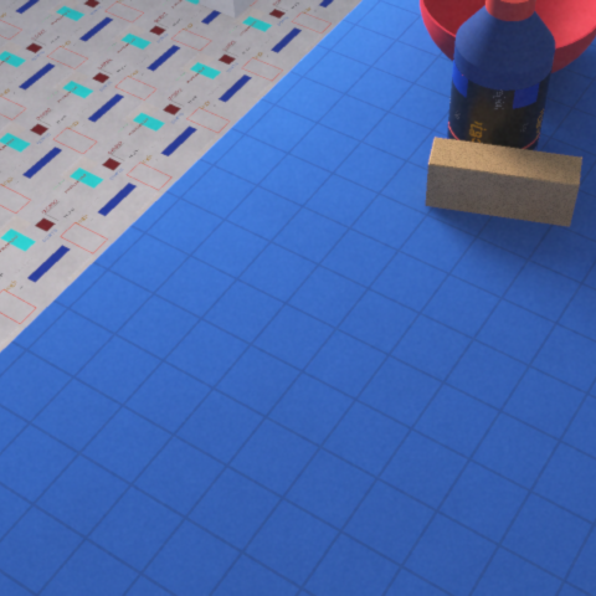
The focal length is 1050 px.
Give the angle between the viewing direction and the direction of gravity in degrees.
39
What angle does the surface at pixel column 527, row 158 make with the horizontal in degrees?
0
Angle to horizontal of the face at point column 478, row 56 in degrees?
54
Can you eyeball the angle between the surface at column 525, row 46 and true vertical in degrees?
36
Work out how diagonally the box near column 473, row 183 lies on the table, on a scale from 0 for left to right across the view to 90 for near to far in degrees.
14
